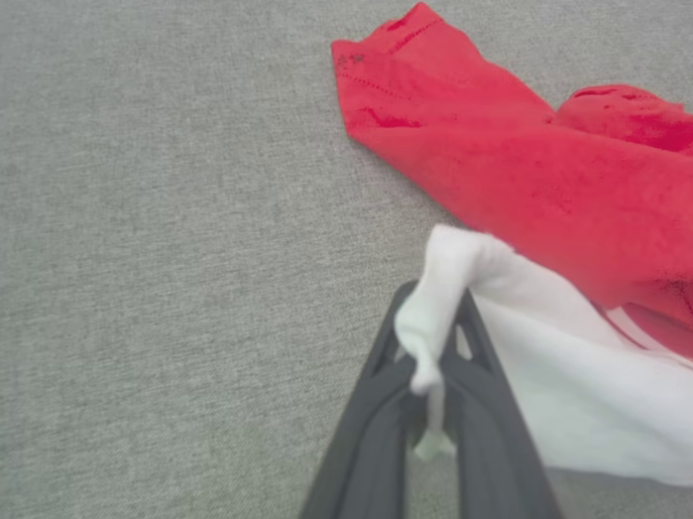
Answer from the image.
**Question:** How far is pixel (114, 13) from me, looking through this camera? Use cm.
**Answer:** Around 28.3cm

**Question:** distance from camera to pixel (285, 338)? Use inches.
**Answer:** Around 7.2in

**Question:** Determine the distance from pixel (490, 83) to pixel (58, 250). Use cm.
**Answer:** Around 19.1cm

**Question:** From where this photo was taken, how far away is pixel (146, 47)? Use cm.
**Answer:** Around 26.4cm

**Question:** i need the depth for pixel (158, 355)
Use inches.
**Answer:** Around 7.2in

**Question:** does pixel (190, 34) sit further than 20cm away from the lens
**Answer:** Yes

